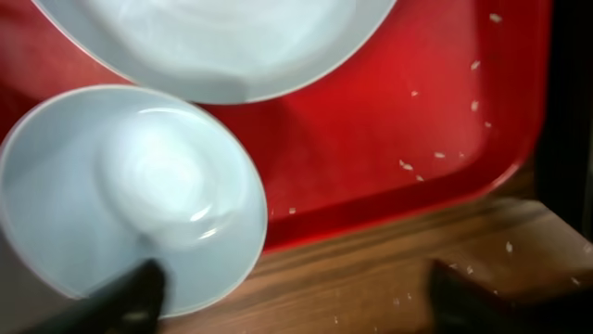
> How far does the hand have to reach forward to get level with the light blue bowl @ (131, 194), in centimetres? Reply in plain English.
The light blue bowl @ (131, 194) is 7.9 cm ahead.
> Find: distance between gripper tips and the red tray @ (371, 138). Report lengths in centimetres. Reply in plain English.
The gap is 11.2 cm.
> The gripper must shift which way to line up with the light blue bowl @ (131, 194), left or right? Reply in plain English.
My answer: left.
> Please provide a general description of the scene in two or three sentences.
Two pale, rounded dishes are seen from above, near a red tray that rests on a brown wood-grain surface. Small white bits are scattered over the tray and the surface. Dark, blurred shapes appear along the lower edge of the view.
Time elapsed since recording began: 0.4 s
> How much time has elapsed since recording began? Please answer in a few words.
0.4 seconds
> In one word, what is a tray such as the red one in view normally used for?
Carrying
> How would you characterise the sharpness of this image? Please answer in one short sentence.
The image is rather soft and blurry.
